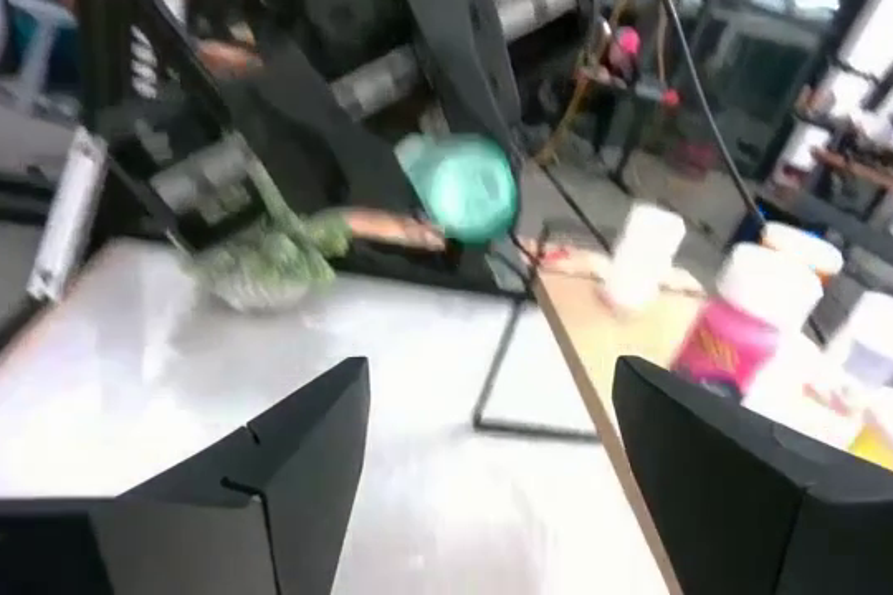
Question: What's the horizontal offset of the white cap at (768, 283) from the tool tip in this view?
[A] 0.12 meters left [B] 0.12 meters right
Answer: [B] 0.12 meters right

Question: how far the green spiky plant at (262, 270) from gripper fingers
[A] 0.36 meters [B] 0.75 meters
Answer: [A] 0.36 meters

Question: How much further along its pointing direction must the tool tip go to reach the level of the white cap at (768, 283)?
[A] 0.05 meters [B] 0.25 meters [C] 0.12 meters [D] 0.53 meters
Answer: [C] 0.12 meters

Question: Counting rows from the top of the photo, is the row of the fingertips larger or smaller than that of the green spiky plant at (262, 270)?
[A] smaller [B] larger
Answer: [B] larger

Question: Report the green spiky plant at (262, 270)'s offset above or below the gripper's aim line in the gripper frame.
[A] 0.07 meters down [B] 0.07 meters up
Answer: [A] 0.07 meters down

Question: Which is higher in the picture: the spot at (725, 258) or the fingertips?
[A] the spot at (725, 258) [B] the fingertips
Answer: [A] the spot at (725, 258)

